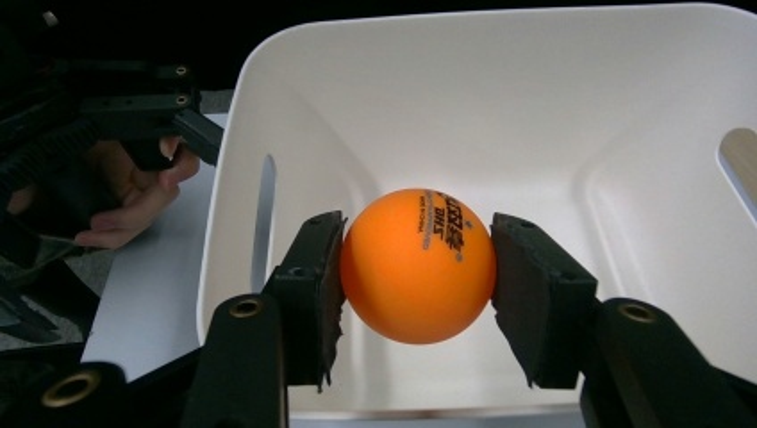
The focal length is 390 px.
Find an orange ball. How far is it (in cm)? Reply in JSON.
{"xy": [416, 261], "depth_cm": 7.1}
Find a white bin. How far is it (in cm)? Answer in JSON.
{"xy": [556, 113], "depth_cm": 25.5}
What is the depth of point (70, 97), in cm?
18.0
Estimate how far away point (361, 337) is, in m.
0.262
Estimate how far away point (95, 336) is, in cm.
26.9
